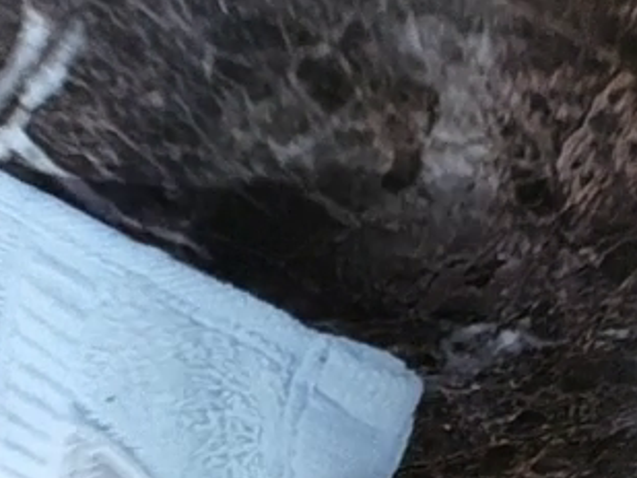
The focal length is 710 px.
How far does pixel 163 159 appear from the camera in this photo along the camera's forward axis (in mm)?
123

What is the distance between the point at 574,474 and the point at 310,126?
80mm

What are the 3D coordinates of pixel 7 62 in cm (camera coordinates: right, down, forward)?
(-6.1, -3.3, 12.5)

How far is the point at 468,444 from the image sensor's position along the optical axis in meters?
0.12

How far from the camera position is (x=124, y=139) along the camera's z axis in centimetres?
12.4

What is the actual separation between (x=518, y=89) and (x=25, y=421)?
0.362 feet

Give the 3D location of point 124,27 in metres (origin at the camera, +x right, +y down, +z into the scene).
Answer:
(-0.036, -0.038, 0.122)

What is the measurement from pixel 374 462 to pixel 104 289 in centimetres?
5.6

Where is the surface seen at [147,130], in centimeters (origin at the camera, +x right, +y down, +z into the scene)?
(-3.1, -1.9, 12.3)

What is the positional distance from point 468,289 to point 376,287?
0.02m

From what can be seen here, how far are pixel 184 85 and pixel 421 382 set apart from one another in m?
0.07

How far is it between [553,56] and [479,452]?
0.07m

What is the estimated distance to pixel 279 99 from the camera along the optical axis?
120mm

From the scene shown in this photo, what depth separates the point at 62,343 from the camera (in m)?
0.12

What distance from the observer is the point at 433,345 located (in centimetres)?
12.1

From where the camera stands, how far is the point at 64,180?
12.6 centimetres

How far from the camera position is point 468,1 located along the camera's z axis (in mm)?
114

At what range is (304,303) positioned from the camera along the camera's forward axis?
12.3 cm
